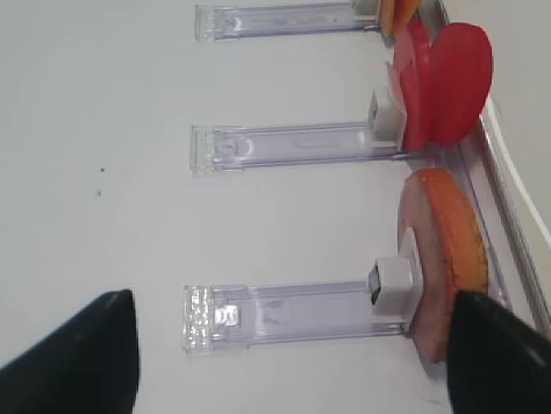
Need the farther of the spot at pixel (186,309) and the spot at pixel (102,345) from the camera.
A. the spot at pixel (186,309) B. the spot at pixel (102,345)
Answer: A
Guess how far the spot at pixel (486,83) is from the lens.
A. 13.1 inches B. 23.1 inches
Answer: A
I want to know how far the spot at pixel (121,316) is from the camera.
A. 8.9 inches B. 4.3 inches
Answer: B
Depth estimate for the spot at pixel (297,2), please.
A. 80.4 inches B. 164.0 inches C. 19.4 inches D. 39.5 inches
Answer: C
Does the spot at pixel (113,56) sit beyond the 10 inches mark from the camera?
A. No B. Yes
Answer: B
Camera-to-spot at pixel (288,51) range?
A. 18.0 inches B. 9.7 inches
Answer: A
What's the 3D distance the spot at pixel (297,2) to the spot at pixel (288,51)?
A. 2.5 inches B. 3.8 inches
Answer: A
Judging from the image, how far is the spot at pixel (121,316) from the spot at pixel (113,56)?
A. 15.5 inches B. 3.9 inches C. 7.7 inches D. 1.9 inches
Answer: A
